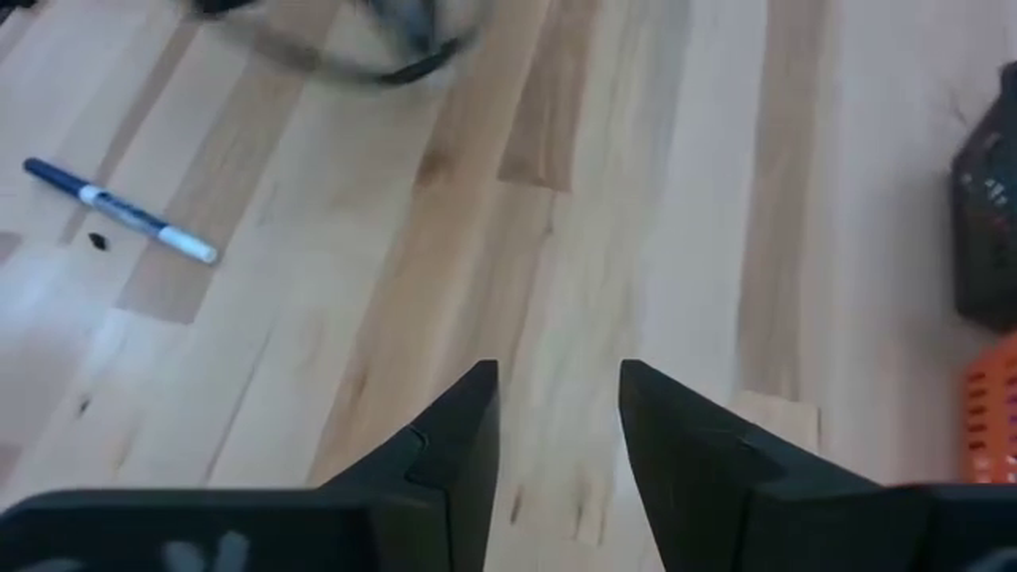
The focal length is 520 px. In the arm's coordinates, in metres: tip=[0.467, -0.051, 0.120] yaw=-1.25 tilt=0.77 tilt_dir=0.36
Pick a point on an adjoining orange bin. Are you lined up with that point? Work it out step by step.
Adjoining orange bin: at (990, 378)
Going straight down, the gripper lands at: (543, 445)
Error right in the picture: about 0.178 m
Error up in the picture: about 0.021 m
Picture right, in the arm's axes = (cos(yaw), sin(yaw)) = (cos(-1.25), sin(-1.25)) = (0.315, -0.949)
Picture up, in the arm's axes = (-sin(yaw), cos(yaw)) = (0.949, 0.315)
Move = error right * picture right + error up * picture up = 0.178 * (0.315, -0.949) + 0.021 * (0.949, 0.315) = (0.076, -0.162) m
Target = tip + move = (0.467, -0.051) + (0.076, -0.162) = (0.543, -0.213) m
Distance to move = sqrt(0.076^2 + (-0.162)^2) = 0.179 m
Lined up (within 0.02 m)? 0.179 >= 0.02, so no
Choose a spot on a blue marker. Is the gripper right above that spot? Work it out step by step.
Blue marker: at (92, 196)
Going straight down, the gripper lands at: (543, 445)
Error right in the picture: about -0.247 m
Error up in the picture: about 0.133 m
Picture right, in the arm's axes = (cos(yaw), sin(yaw)) = (cos(-1.25), sin(-1.25)) = (0.315, -0.949)
Picture up, in the arm's axes = (-sin(yaw), cos(yaw)) = (0.949, 0.315)
Move = error right * picture right + error up * picture up = -0.247 * (0.315, -0.949) + 0.133 * (0.949, 0.315) = (0.048, 0.276) m
Target = tip + move = (0.467, -0.051) + (0.048, 0.276) = (0.515, 0.225) m
Distance to move = sqrt(0.048^2 + 0.276^2) = 0.280 m
Lined up (within 0.02 m)? 0.280 >= 0.02, so no
